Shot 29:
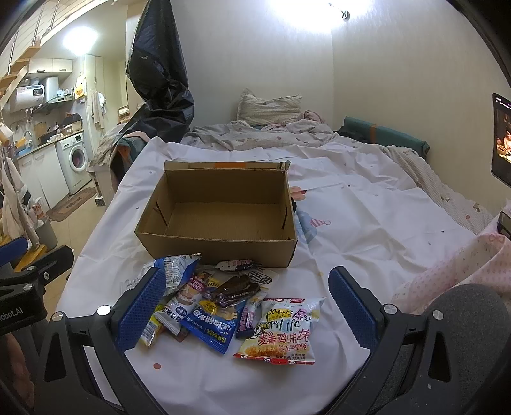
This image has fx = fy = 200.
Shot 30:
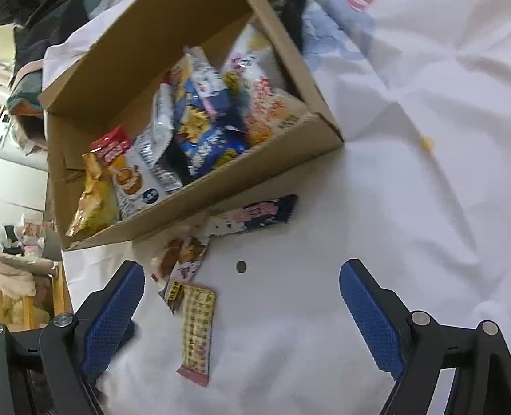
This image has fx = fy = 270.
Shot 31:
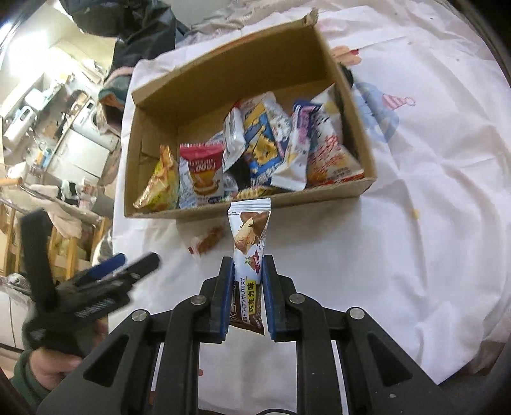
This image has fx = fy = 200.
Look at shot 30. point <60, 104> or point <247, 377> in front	point <247, 377>
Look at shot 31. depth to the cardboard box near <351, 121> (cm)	13.6
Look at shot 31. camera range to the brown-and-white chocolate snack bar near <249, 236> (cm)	11.5
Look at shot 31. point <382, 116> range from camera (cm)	19.4
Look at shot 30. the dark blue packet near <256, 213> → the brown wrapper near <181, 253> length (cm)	8.7
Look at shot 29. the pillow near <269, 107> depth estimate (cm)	157.0
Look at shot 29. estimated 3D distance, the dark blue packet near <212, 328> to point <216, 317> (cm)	1.8
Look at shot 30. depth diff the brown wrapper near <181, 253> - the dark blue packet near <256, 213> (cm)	3.4
